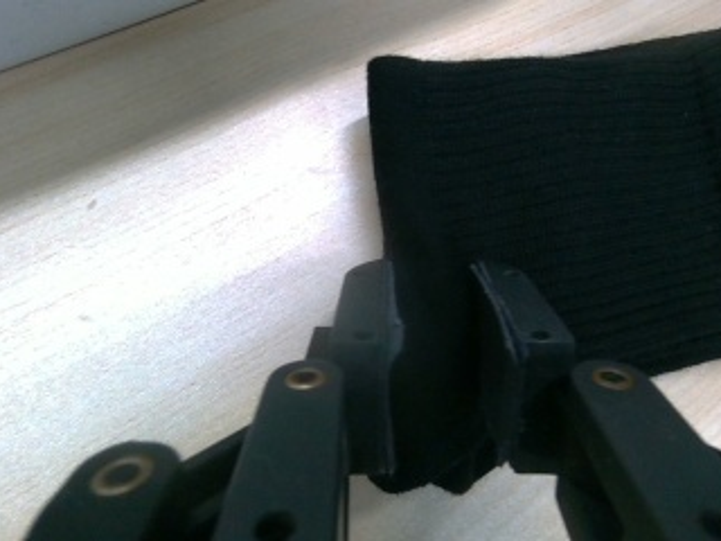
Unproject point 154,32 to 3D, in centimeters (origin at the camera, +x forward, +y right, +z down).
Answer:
(11.7, -4.8, -5.6)

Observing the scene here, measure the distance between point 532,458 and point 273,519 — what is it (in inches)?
1.72

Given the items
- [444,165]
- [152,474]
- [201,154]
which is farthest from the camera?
[201,154]

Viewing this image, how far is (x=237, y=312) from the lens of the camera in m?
0.110

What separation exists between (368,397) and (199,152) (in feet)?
0.243

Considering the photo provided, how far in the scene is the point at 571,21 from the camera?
140mm

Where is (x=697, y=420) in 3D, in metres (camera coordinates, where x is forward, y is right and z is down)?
(0.128, 0.092, 0.041)

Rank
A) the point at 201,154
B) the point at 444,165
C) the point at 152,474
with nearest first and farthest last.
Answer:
the point at 152,474
the point at 444,165
the point at 201,154

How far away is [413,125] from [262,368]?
0.200ft

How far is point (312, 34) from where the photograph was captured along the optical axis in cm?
12.4

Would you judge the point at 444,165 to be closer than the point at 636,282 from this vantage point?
Yes

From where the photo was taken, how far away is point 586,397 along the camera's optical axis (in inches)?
2.47

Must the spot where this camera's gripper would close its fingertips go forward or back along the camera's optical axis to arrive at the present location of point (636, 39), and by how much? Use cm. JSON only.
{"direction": "forward", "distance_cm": 3.1}

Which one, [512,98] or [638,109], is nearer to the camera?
[512,98]

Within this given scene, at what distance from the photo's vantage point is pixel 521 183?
0.309 feet

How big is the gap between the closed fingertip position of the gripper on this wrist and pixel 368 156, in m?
0.039

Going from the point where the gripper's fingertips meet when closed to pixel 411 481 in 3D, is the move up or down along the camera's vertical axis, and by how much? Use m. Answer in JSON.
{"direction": "down", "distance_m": 0.032}

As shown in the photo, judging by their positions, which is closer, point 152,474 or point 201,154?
point 152,474

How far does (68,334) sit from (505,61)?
10.7cm

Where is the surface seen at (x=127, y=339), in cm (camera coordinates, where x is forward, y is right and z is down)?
(10.5, -4.9, 1.4)

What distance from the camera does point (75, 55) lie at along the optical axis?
0.113m

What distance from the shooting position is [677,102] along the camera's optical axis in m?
0.126

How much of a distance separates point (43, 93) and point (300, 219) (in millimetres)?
62

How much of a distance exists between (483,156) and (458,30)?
0.058 metres

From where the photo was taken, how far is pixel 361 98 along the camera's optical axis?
0.405ft

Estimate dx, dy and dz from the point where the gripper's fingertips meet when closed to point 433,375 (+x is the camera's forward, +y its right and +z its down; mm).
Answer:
(-25, -2, 11)

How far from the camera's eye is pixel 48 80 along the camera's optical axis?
111mm
